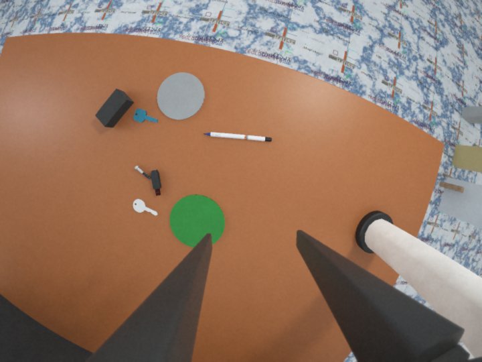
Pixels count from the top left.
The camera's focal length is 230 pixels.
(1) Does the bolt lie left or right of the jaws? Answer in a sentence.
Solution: Relative to the gripper, the bolt is on the left.
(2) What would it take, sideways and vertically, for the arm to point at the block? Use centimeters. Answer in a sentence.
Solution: To center the block on the tool axis, the gripper moves 22.2 cm to the left and 13.3 cm up.
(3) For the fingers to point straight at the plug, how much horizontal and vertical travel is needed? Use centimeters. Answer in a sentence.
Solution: The horizontal and vertical correction to target the plug is 15.1 cm to the left and 0.3 cm up.
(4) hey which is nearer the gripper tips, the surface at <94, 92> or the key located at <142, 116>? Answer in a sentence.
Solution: Of the surface at <94, 92> and the key located at <142, 116>, the fingers are closer to the key located at <142, 116>.
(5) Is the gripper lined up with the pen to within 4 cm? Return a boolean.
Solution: False
